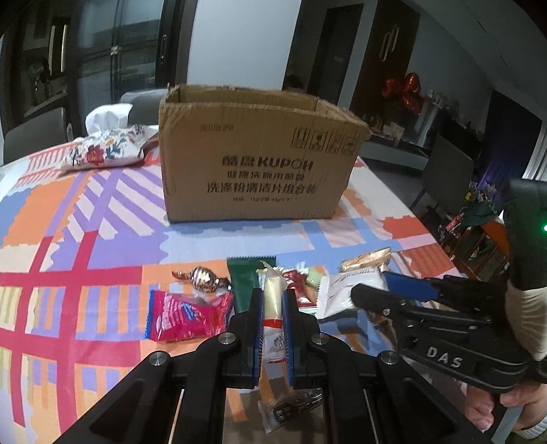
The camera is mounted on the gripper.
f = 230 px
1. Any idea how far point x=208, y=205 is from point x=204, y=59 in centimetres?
124.8 centimeters
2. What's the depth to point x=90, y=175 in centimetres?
32.6 centimeters
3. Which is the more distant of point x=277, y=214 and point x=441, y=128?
point x=441, y=128
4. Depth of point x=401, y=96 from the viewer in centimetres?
204.1 centimeters
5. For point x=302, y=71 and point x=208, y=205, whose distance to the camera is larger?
point x=302, y=71
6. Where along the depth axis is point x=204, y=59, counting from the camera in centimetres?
102.4 centimeters
